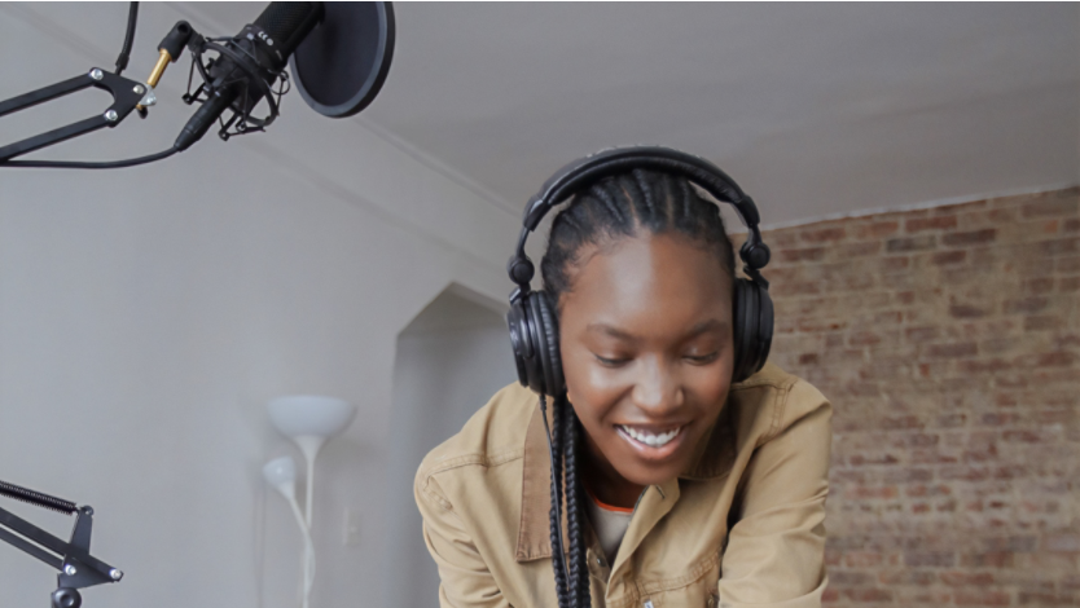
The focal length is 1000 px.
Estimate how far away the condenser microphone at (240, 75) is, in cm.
160.9
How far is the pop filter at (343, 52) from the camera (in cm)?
169.1
